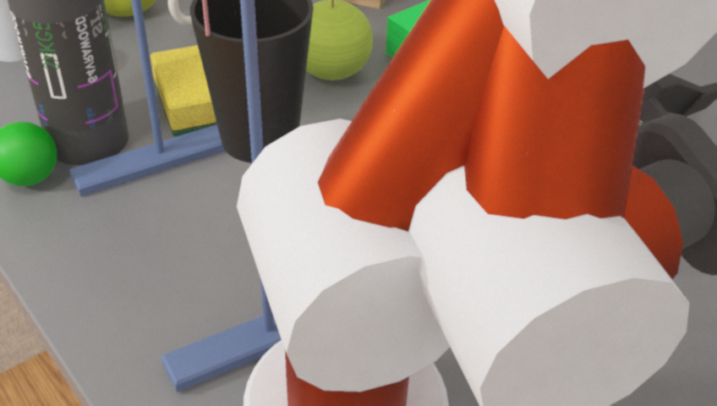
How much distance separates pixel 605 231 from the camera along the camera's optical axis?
409 millimetres

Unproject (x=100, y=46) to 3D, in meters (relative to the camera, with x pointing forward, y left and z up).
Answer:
(0.775, 0.218, 0.133)

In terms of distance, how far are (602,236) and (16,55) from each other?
28.95 inches

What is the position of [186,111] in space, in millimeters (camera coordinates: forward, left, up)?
(856, 161, 86)

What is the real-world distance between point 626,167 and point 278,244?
182 mm

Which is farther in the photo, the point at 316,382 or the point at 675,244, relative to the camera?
the point at 316,382

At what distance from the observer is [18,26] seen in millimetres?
750

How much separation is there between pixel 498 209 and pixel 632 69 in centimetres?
8.6

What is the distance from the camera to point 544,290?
15.30 inches

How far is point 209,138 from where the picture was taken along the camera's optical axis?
0.852 metres

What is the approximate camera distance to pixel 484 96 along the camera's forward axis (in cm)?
42.5

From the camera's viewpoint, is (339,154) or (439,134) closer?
(439,134)

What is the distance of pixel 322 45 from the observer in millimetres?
893

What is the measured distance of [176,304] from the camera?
28.33 inches

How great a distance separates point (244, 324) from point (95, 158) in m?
0.249

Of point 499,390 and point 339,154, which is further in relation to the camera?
point 339,154

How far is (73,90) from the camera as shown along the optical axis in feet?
2.566
